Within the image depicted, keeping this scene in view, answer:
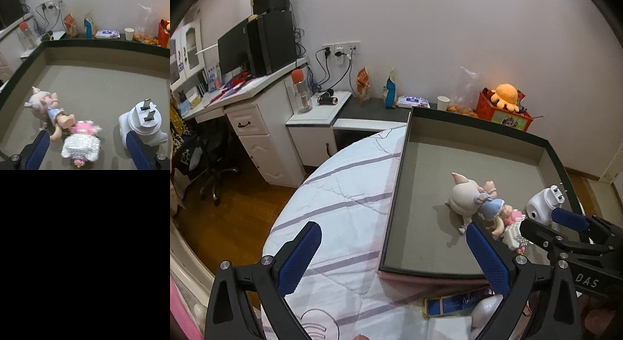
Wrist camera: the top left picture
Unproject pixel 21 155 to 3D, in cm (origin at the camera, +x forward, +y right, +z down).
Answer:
(7.0, -4.6, 4.9)

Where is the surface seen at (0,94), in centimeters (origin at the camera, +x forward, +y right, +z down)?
(18.0, -14.7, 1.1)

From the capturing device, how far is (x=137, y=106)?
0.390ft

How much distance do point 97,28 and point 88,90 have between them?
3.189 feet

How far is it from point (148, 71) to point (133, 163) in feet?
0.548

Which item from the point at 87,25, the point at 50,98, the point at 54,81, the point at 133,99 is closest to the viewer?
the point at 50,98

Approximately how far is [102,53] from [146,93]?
0.368ft

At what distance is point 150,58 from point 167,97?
0.076 meters

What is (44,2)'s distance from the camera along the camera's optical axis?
0.926m

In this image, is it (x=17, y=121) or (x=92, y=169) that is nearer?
(x=92, y=169)

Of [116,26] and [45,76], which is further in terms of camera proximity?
[116,26]

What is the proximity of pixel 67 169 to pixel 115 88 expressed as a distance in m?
0.150

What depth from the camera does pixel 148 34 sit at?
81.6 cm

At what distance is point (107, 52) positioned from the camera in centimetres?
23.3

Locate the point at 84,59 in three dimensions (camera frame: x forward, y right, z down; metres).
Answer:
(0.260, -0.001, -0.054)

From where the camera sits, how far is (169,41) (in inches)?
26.81

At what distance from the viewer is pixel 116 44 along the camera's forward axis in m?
0.217

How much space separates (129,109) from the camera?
179mm

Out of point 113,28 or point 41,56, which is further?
point 113,28

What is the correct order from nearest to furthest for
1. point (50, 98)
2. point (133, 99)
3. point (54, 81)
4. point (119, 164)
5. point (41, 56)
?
point (119, 164)
point (50, 98)
point (133, 99)
point (54, 81)
point (41, 56)

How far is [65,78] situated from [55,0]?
1.017 metres

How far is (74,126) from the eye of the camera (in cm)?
15.0

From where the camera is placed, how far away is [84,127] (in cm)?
14.6
